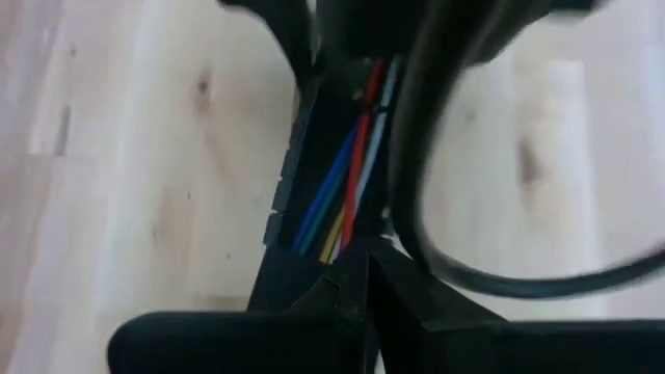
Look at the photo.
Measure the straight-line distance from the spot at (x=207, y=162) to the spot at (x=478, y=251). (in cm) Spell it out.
fifteen centimetres
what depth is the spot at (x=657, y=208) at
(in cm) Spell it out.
nineteen centimetres
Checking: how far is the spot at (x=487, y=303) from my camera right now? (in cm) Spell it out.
seventeen centimetres
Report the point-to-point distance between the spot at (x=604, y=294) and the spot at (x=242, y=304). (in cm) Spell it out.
nineteen centimetres
